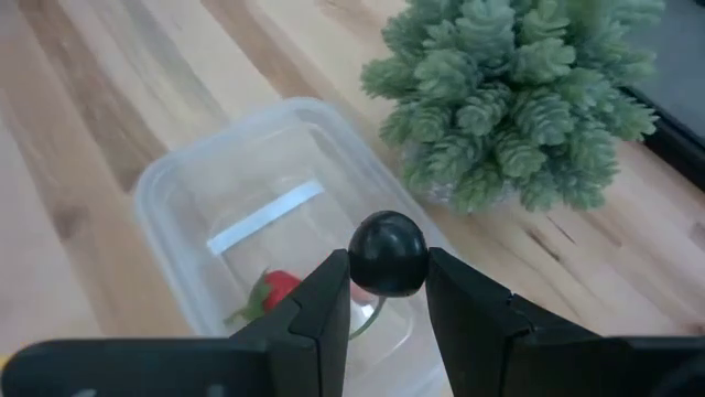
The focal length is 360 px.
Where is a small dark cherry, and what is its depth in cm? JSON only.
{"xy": [388, 253], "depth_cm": 10.1}
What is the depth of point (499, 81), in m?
0.160
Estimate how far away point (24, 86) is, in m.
0.269
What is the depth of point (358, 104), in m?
0.293
